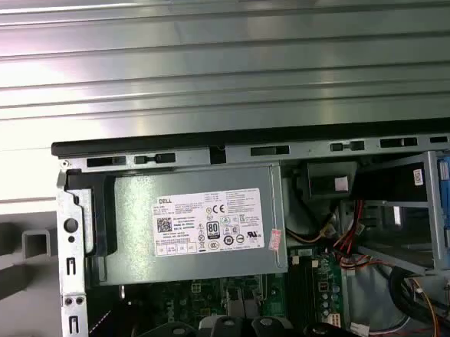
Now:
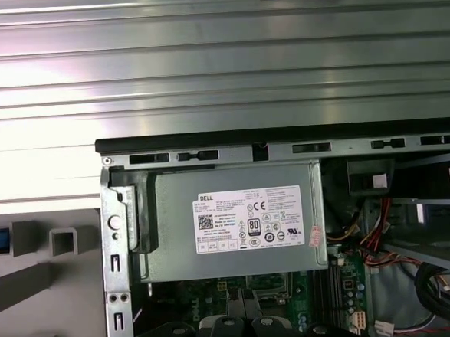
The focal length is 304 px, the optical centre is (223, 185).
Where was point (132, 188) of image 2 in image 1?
[88, 191]
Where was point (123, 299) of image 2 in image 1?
[79, 302]
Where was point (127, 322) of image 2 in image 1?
[82, 325]
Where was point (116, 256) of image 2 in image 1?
[72, 259]
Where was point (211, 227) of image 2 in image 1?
[170, 229]
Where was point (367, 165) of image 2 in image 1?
[329, 168]
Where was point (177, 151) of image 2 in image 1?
[134, 154]
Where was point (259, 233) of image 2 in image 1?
[218, 236]
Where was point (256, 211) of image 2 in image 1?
[215, 214]
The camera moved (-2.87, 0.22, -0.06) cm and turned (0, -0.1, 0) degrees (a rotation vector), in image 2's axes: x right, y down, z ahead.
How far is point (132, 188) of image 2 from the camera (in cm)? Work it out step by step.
Match in image 1: (88, 191)
Lens distortion: small
Corrected for the turn = (88, 191) rotated by (0, 0.1, 0) degrees = (89, 191)
Parallax in x = 89 - 132 = -43 px
Pixels from centre = 89 - 223 = -134 px
Depth = (focal length * move right - pixels from centre * move ahead) / parallax = (304 * (-2.87) - (-134) * (-0.06)) / (-43) = (-872.48 - 8.04) / (-43) = -880.52 / (-43) = 20.5 cm
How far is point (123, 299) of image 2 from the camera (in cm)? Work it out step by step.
Match in image 1: (79, 302)
Lens distortion: small
Corrected for the turn = (79, 302) rotated by (0, 0.1, 0) degrees = (80, 302)
Parallax in x = 80 - 123 = -43 px
Pixels from centre = 80 - 223 = -143 px
Depth = (focal length * move right - pixels from centre * move ahead) / parallax = (304 * (-2.87) - (-143) * (-0.06)) / (-43) = (-872.48 - 8.58) / (-43) = -881.06 / (-43) = 20.5 cm
